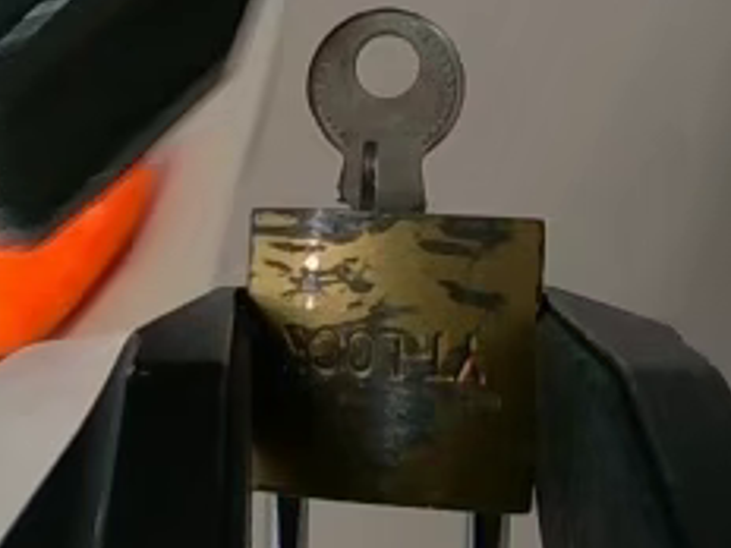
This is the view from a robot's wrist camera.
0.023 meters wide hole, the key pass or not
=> yes
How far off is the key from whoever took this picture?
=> About 0.099 meters.
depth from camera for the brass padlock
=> 0.094 meters.
